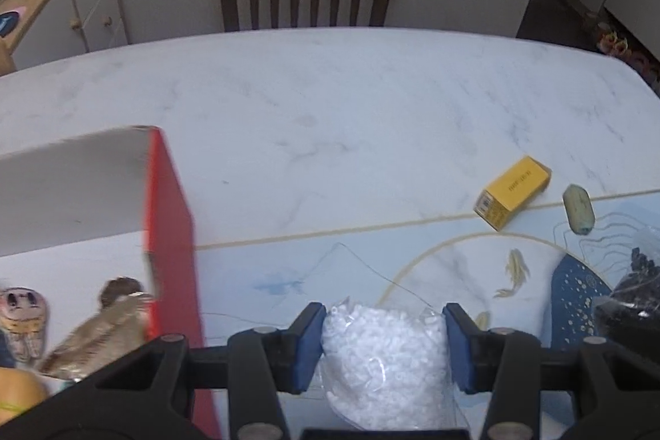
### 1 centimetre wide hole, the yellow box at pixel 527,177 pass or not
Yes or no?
No

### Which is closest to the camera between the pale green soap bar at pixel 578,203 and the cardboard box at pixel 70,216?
The cardboard box

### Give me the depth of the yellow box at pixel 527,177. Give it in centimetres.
36.4 centimetres

